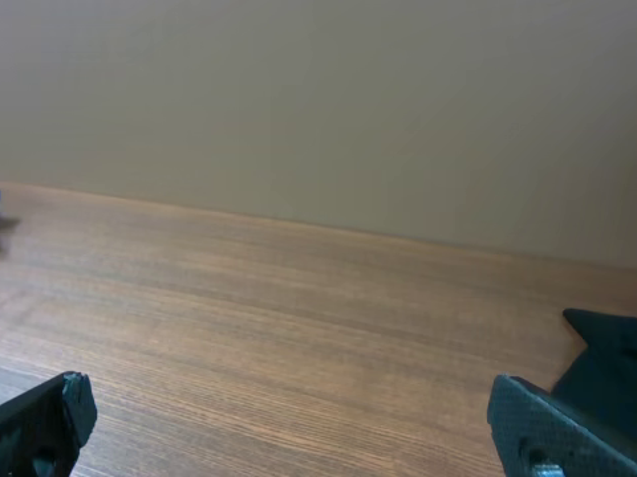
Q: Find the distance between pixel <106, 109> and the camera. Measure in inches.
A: Approx. 25.0 inches.
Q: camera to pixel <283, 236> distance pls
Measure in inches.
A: Approx. 23.7 inches.
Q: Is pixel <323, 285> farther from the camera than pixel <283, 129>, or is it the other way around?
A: Pixel <283, 129>.
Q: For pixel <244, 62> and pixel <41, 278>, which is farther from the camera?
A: Pixel <244, 62>.
